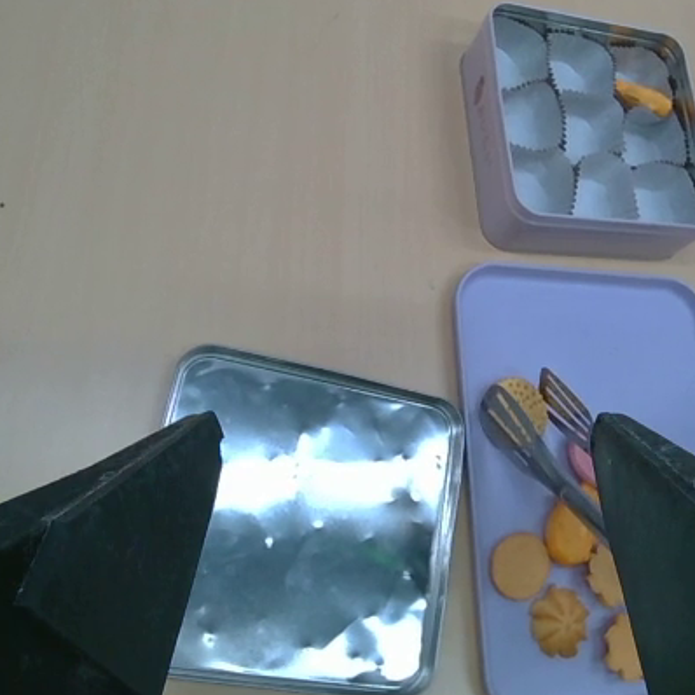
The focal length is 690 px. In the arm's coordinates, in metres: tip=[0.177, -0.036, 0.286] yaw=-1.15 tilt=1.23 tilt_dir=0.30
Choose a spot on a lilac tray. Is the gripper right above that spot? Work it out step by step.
Lilac tray: pixel (627, 339)
Where the gripper would land: (270, 520)
Error right in the picture ≈ 0.259 m
Error up in the picture ≈ 0.140 m
Picture right, in the arm's axes = (cos(yaw), sin(yaw)) = (cos(-1.15), sin(-1.15)) = (0.408, -0.913)
Picture up, in the arm's axes = (-sin(yaw), cos(yaw)) = (0.913, 0.408)
Move = error right × picture right + error up × picture up = 0.259 × (0.408, -0.913) + 0.140 × (0.913, 0.408) = (0.233, -0.179) m
Goal = tip + move = (0.177, -0.036) + (0.233, -0.179) = (0.410, -0.215) m
Length of the move = √(0.233² + (-0.179)²) = 0.294 m
Lined up (within 0.02 m)? 0.294 ≥ 0.02, so no
